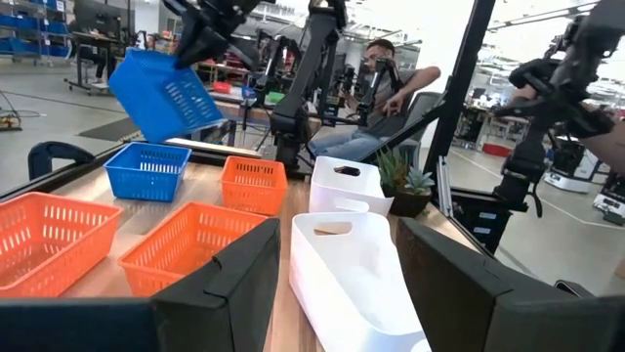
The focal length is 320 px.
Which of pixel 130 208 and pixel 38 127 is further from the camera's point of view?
pixel 38 127

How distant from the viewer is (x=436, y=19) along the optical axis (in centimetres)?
331.9

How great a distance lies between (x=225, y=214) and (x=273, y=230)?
348 mm

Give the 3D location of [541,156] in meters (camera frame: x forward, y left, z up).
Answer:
(0.715, -0.518, 0.050)

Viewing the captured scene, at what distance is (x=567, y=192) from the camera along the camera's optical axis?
4281mm

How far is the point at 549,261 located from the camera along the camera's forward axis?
2300 millimetres

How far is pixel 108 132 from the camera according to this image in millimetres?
3187

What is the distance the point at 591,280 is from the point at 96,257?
9.346ft

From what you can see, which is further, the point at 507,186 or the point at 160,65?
the point at 507,186

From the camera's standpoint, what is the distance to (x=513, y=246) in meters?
2.430

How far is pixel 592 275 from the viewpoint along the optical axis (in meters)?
2.215

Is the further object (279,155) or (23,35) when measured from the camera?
(23,35)

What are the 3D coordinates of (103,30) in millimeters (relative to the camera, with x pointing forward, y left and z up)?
(3765, 2550, 1780)

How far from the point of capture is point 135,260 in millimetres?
312

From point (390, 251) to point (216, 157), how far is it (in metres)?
0.502

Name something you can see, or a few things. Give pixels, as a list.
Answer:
- person (420, 78)

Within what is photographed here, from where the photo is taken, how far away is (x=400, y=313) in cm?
37.5

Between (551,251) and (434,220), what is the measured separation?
2.460 metres
